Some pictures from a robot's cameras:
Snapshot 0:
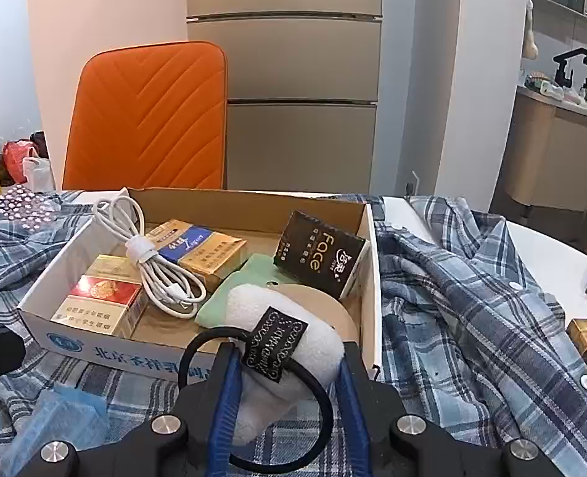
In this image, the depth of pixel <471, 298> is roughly 9.4 in.
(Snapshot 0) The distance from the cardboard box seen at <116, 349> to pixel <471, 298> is 9.2 in.
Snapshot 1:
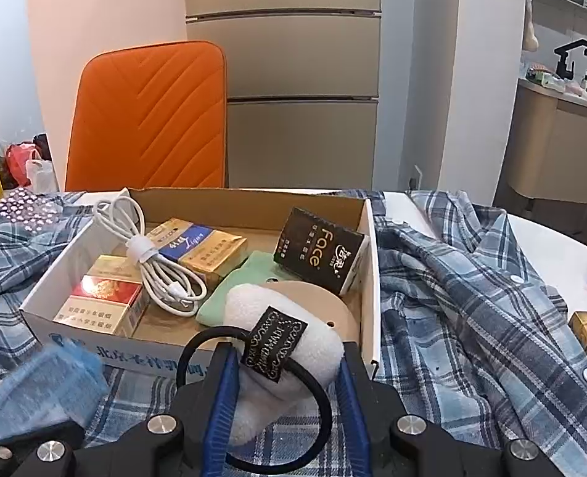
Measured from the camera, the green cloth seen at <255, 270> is 11.9 in away.
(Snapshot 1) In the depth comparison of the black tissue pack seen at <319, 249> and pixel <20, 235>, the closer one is the black tissue pack seen at <319, 249>.
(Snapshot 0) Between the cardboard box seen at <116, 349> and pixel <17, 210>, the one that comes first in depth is the cardboard box seen at <116, 349>.
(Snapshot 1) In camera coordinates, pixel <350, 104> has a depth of 38.7 in.
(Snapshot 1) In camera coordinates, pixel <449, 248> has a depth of 11.7 in.
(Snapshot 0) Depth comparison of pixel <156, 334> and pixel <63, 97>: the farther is pixel <63, 97>.
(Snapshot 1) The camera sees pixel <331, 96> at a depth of 38.3 in.
